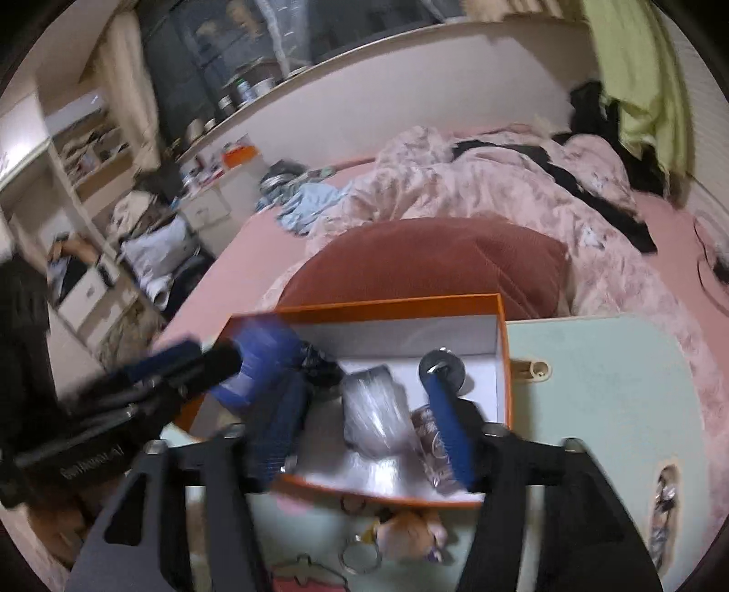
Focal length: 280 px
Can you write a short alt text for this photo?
A black gripper in front of an open, orange-rimmed box of small items on a pale green table, with a messy bed behind.
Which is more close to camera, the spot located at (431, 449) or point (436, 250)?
spot located at (431, 449)
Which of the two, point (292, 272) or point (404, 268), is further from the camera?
point (292, 272)
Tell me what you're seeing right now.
I see my black gripper near an open box holding several small things on a light green table, with a rumpled pink bed, shelves and a window in the background.
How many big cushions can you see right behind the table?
There is one big cushion behind the table.
